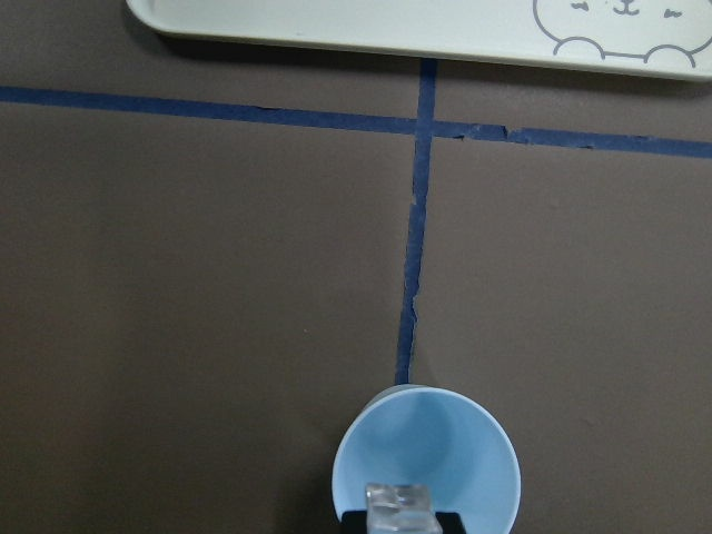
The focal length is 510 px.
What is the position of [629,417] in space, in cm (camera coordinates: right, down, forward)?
(15.5, 8.7, 29.2)

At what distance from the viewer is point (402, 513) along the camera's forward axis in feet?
0.534

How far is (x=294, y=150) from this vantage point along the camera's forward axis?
0.308m

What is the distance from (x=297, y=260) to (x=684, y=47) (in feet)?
0.872

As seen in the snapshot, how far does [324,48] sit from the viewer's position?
1.016 feet

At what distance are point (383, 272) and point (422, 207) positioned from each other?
0.045 m

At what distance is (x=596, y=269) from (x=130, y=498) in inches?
11.76

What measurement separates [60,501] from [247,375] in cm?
12.8

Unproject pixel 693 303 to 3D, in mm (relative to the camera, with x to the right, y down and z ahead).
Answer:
(195, 22, 297)

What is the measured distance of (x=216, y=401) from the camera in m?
0.296

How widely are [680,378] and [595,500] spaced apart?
0.084m

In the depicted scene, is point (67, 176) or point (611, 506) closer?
point (611, 506)

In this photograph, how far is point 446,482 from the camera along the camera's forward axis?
277mm

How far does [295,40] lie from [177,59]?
0.241ft

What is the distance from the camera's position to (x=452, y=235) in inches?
11.89

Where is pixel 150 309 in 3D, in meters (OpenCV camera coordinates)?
(-0.121, 0.026, 0.301)

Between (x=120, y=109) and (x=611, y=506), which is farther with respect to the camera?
(x=120, y=109)

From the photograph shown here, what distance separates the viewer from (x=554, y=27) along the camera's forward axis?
31.0 centimetres

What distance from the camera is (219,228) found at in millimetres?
305

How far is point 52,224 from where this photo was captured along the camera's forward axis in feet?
1.004
